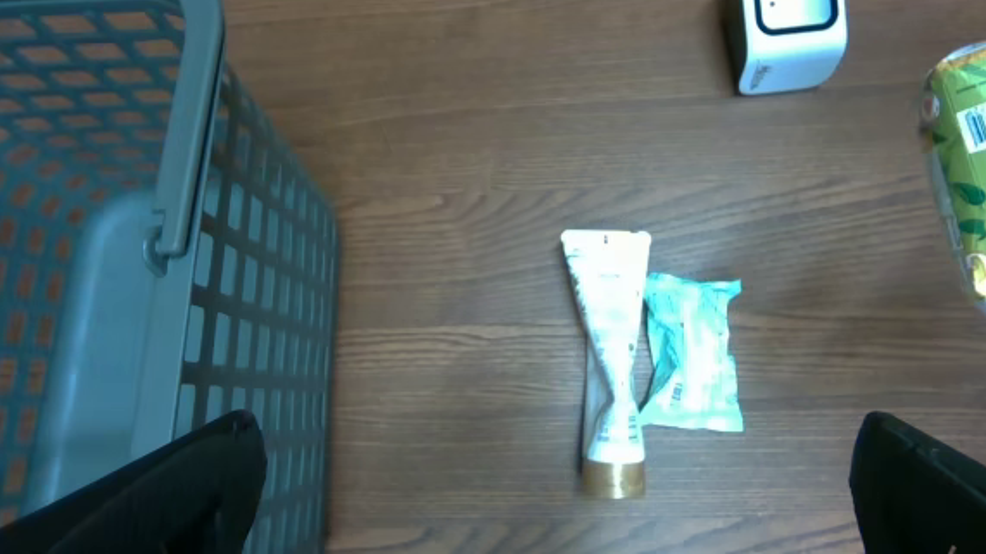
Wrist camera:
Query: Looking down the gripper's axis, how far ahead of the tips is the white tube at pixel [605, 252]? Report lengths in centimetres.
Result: 35.1cm
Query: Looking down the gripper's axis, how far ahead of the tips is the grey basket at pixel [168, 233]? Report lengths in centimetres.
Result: 13.5cm
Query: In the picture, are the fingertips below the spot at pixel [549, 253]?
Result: yes
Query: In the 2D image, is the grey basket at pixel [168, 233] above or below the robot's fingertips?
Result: above
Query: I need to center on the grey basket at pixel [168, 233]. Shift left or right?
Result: left
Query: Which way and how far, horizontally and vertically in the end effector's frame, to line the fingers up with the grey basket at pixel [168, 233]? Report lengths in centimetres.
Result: 15.5cm left; 2.4cm down
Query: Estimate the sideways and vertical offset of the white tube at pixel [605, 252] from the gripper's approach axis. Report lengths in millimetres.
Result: 47mm right; 141mm down
